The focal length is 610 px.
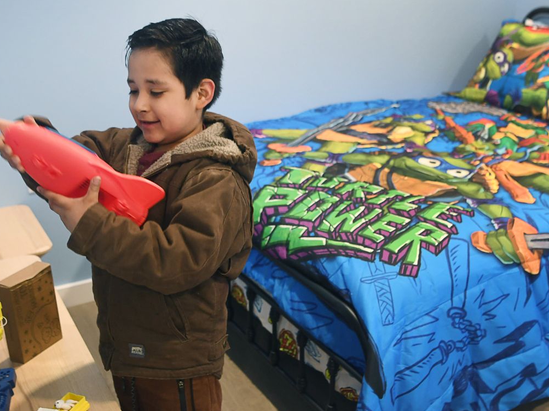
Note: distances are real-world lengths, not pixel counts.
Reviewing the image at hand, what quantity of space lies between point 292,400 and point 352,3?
178 centimetres

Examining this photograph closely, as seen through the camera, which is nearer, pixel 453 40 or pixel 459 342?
pixel 459 342

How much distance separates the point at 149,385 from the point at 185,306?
8.4 inches

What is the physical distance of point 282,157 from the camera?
209cm

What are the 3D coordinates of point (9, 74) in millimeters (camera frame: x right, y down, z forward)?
(-883, -435, 2048)

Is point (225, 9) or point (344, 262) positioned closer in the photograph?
point (344, 262)

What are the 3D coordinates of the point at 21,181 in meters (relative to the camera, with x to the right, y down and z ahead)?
(-0.89, -0.08, 2.15)

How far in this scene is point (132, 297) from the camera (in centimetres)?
103

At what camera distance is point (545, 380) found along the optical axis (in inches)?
62.3

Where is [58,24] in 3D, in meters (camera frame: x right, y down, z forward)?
(-0.73, -0.61, 2.09)

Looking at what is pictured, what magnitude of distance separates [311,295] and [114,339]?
620mm

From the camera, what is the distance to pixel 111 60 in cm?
222

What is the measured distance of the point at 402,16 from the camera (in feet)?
9.65

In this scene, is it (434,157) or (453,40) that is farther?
(453,40)

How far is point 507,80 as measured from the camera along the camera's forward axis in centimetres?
277

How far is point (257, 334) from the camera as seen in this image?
199 centimetres

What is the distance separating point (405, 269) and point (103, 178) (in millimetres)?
797

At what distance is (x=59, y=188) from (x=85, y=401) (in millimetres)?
396

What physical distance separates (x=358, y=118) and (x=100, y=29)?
108cm

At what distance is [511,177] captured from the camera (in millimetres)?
1923

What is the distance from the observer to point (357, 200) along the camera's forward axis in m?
1.74

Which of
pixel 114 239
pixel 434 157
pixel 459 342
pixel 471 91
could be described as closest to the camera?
pixel 114 239

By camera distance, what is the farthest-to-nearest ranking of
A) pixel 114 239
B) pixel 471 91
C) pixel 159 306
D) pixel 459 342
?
pixel 471 91 → pixel 459 342 → pixel 159 306 → pixel 114 239
